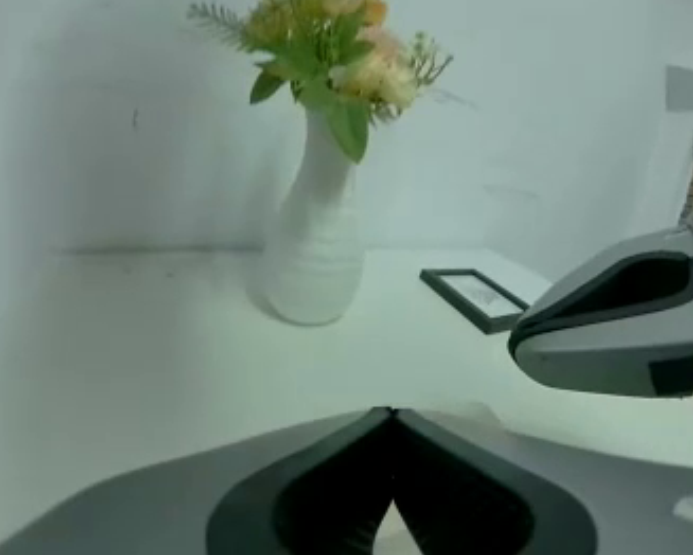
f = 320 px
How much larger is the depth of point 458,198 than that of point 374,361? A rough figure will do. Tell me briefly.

Around 31 centimetres, I think.

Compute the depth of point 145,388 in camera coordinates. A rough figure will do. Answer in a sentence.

The depth is 21 centimetres.

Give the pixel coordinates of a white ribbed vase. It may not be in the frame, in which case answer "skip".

312,257

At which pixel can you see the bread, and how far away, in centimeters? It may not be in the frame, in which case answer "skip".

skip

